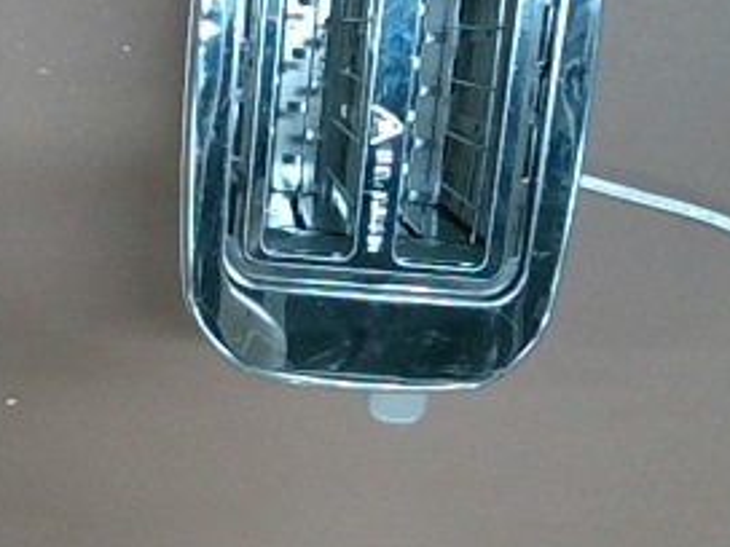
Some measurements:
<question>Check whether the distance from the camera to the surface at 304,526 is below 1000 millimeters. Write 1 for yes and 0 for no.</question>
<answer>1</answer>
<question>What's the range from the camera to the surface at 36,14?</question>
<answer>54.4 centimeters</answer>
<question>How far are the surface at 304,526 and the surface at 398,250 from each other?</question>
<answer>26.5 centimeters</answer>
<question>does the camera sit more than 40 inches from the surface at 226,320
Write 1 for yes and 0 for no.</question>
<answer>0</answer>
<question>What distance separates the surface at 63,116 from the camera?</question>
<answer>55.8 centimeters</answer>
